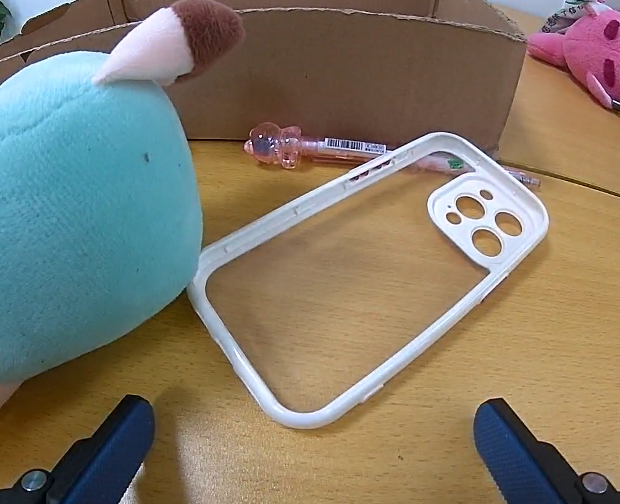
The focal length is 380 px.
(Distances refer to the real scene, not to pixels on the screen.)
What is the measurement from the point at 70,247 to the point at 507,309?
0.489ft

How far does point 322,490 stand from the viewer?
95 millimetres

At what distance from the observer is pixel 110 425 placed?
8.2cm

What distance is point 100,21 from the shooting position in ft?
1.231

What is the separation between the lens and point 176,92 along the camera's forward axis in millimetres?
186

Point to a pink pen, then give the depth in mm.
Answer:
[327, 147], 189 mm

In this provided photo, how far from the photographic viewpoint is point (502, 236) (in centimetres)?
15.6

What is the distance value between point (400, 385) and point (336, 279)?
0.159 ft

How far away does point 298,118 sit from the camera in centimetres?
19.5

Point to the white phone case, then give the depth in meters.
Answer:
(371, 274), 0.148 meters

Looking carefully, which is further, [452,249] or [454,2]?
[454,2]

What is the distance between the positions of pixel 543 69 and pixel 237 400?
470mm

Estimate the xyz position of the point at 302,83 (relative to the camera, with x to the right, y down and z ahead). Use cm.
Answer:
(-0.4, -8.4, 17.5)

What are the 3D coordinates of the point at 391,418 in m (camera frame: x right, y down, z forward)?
(0.026, 0.052, 0.109)

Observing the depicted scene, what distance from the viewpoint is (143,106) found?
0.278 feet

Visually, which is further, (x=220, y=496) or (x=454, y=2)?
(x=454, y=2)

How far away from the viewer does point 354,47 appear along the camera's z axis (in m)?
0.156

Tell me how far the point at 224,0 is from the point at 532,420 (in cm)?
54.7

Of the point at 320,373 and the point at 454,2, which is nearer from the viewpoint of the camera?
the point at 320,373

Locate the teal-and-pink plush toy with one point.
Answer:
(20, 230)
